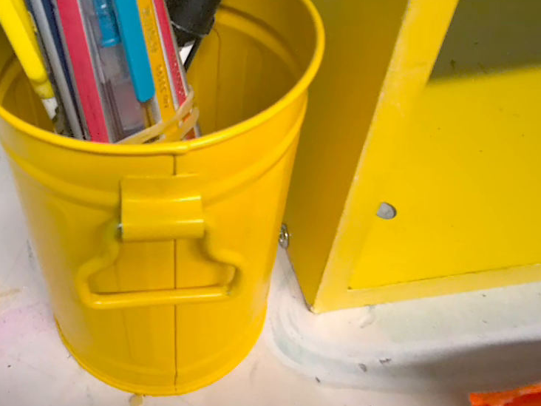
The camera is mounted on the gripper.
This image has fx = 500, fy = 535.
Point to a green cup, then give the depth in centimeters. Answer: green cup not found
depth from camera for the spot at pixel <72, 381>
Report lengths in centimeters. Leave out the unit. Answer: 18.2
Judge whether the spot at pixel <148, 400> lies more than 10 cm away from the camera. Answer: yes
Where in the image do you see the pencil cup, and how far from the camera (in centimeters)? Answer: <151, 265>, 13.0 cm
